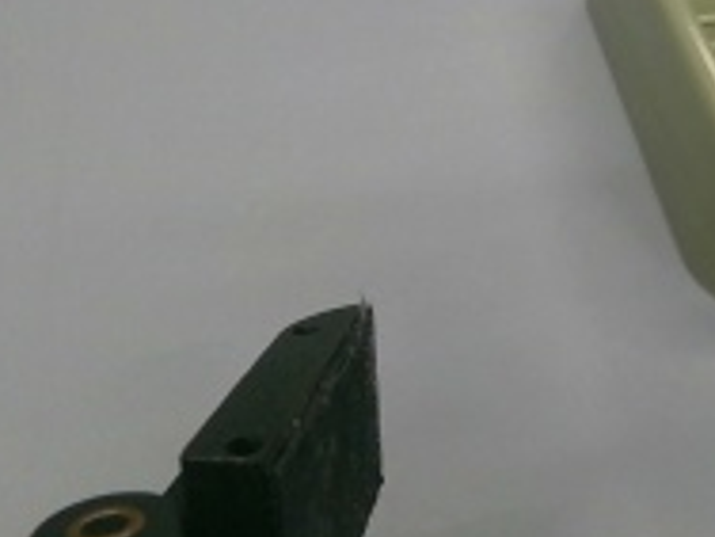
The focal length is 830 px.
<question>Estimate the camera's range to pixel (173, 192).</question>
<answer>Around 19.1 cm.</answer>
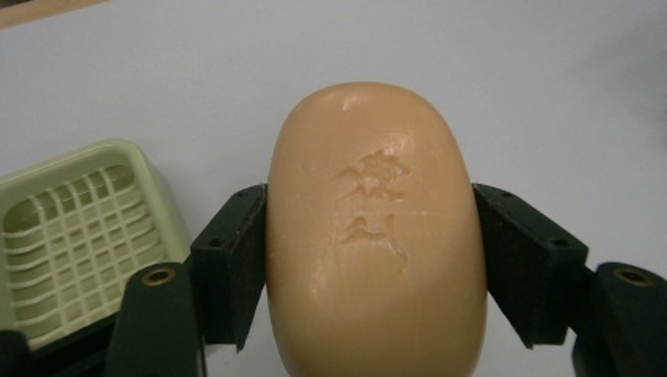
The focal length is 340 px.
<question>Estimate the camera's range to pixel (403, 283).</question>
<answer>Around 7.3 cm.</answer>
